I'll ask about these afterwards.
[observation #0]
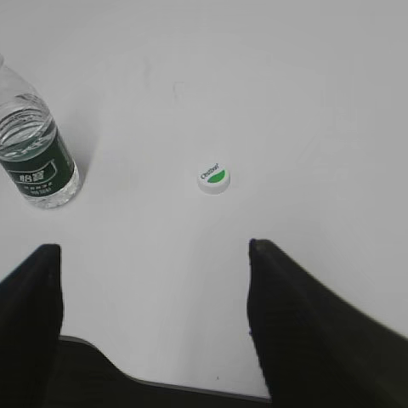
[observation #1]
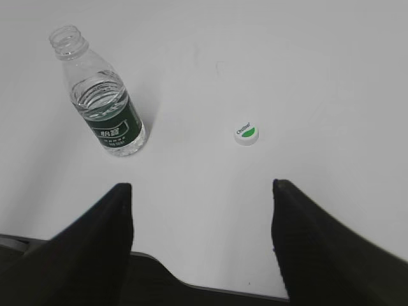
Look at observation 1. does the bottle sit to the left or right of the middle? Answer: left
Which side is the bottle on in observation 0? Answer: left
